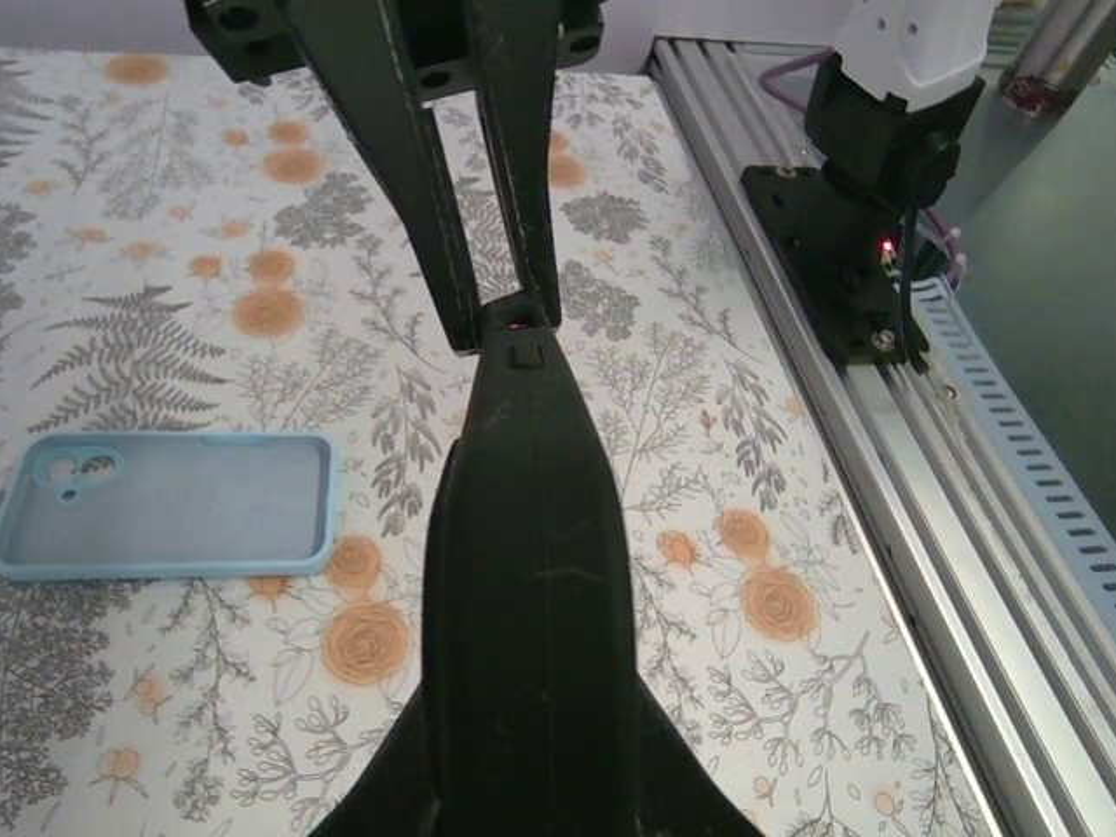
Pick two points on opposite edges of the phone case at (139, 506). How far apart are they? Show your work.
Physical size ≈ 15.3 cm
Edge pixels: (2, 506), (333, 506)
Apparent size = 333 - 2 = 331 px
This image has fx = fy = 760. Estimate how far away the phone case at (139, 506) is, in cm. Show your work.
Depth = focal length × physical size / apparent size = 760 × 15.3 / 331 = 35.1 cm
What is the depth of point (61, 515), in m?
0.356
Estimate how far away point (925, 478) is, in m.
0.436
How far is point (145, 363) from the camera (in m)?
0.419
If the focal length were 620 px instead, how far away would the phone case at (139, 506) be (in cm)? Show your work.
Depth = focal length × physical size / apparent size = 620 × 15.3 / 331 = 28.7 cm
